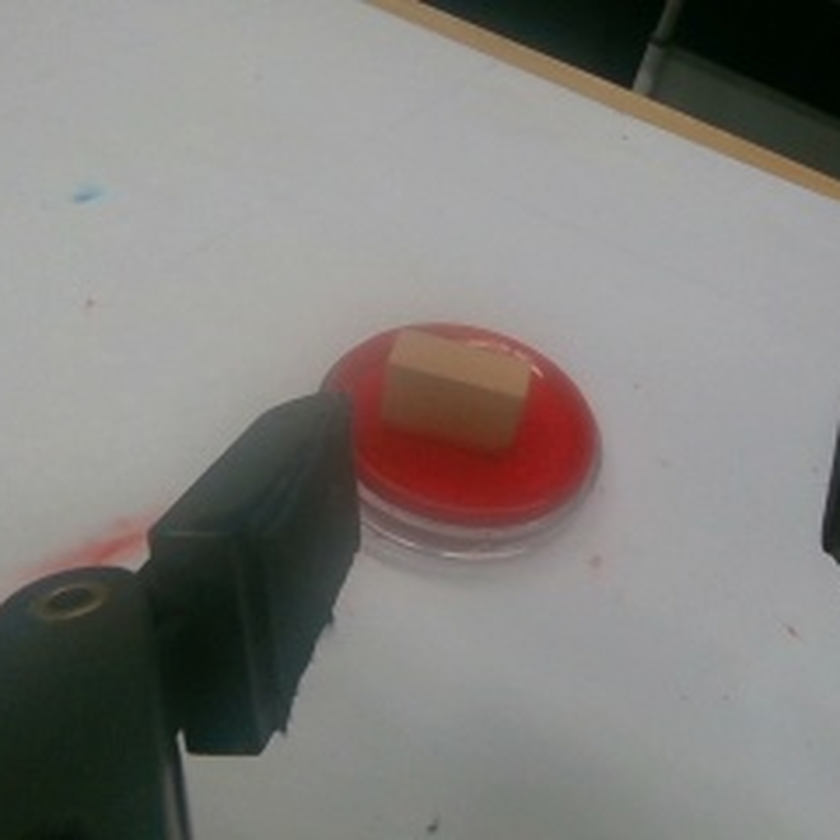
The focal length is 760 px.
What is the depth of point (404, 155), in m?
0.340
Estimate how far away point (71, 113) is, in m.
0.293
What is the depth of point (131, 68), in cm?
33.0
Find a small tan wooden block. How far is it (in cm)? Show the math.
Position in the image: (456, 393)
Opposite edges: (385, 373), (523, 411)
Apparent span = √((523 − 385)² + (411 − 373)²) = 143 px
Physical span ≈ 3.5 cm
Distance from the camera = focal length × physical span / apparent span = 760 × 3.5 / 143 = 18.6 cm
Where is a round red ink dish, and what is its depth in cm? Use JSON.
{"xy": [460, 502], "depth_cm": 18.8}
